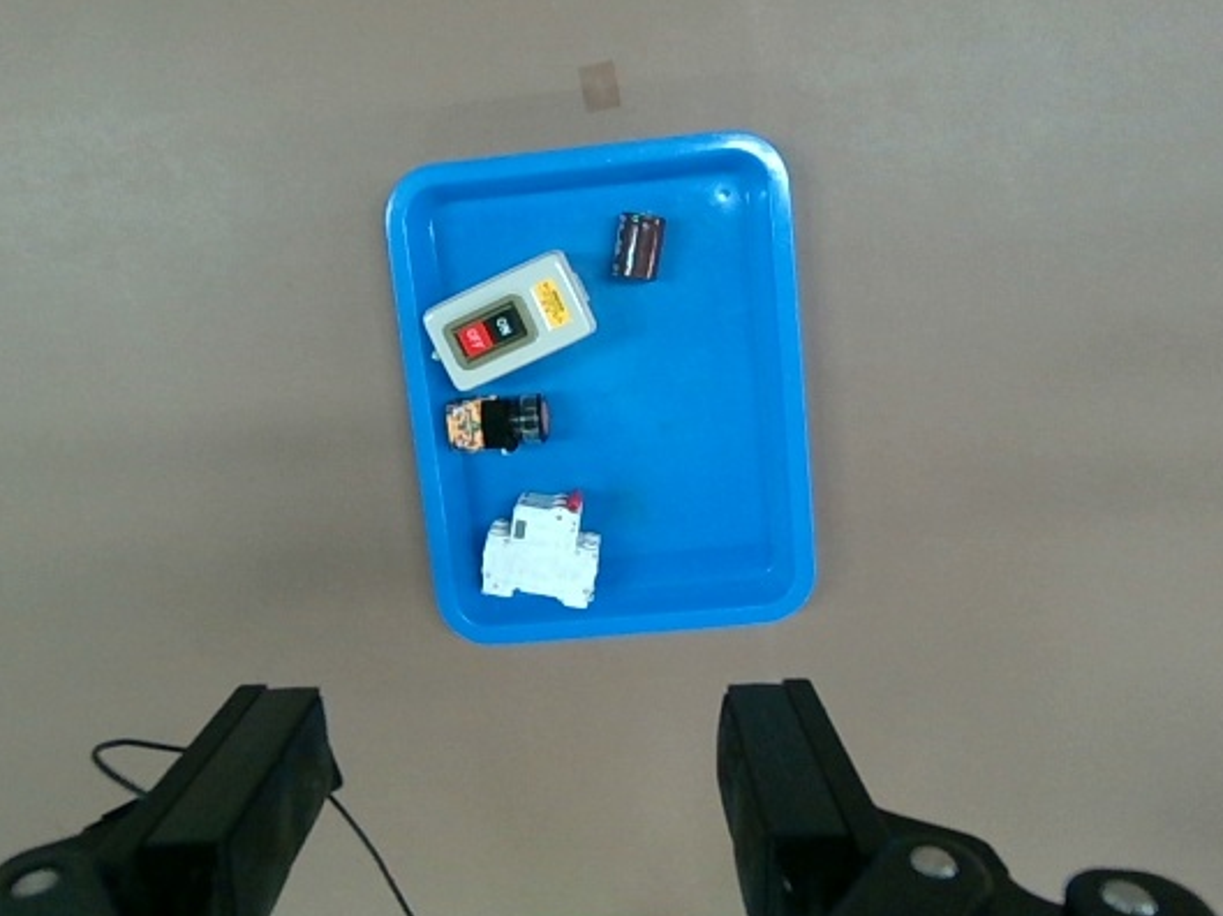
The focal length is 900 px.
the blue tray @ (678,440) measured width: 26cm.
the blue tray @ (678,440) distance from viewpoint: 63cm.
